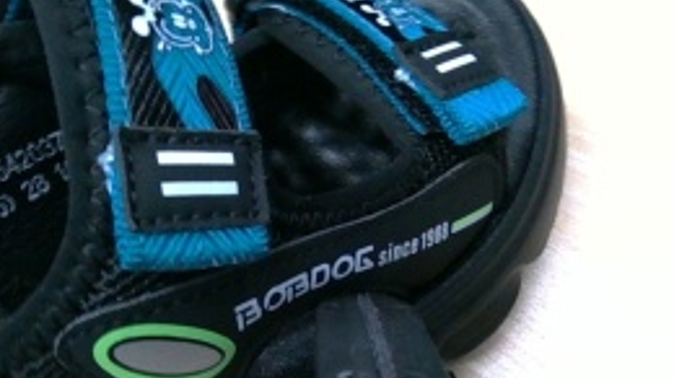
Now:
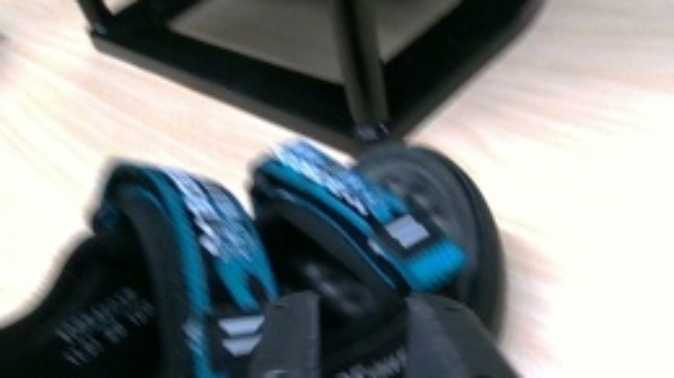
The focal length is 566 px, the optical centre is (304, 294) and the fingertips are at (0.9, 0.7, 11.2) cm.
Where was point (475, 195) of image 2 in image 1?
[537, 37]
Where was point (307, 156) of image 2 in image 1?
out of view
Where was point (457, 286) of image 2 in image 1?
[510, 148]
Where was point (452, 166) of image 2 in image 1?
out of view
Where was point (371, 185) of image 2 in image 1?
out of view
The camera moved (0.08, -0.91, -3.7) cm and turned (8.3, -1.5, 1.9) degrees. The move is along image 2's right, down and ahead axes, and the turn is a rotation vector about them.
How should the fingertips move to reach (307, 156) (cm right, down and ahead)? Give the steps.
In image 1: out of view, so can't triangulate
Depth ≈ 16.1 cm
Right of the camera = (x − centre x) × depth ÷ focal length = (307 − 304) × 16.1 ÷ 566 = 0.1 cm
Down from the camera = (y − centre y) × depth ÷ focal length = (156 − 294) × 16.1 ÷ 566 = -3.9 cm
Offset = (right, down, depth) − fingertips = (0.1, -3.9, 16.1) − (0.9, 0.7, 11.2) = (-0.8, -4.6, 4.9) cm
Is that point where the fingertips would close? no
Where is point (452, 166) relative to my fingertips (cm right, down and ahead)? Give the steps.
In image 1: out of view, so can't triangulate
Depth ≈ 18.0 cm
Right of the camera = (x − centre x) × depth ÷ focal length = (452 − 304) × 18.0 ÷ 566 = 4.7 cm
Down from the camera = (y − centre y) × depth ÷ focal length = (166 − 294) × 18.0 ÷ 566 = -4.1 cm
Offset = (right, down, depth) − fingertips = (4.7, -4.1, 18.0) − (0.9, 0.7, 11.2) = (3.8, -4.8, 6.8) cm
Is that point where the fingertips would close? no
